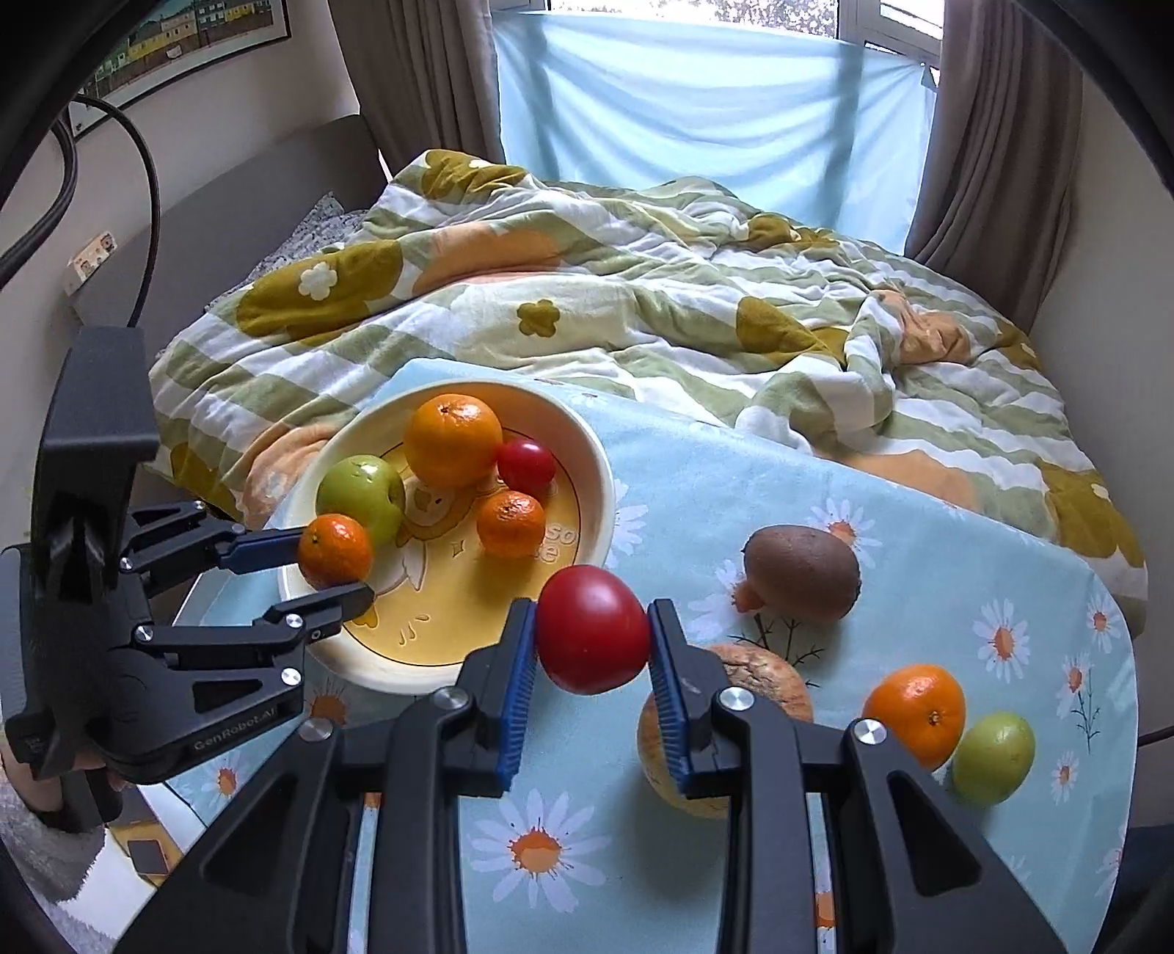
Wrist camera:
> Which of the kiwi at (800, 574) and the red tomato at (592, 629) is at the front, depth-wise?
Should be the red tomato.
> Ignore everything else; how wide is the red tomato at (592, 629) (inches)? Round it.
1 in, roughly.
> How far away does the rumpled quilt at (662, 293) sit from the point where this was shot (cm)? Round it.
Estimated at 64 cm.
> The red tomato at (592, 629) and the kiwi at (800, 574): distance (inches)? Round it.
It's about 6 in.
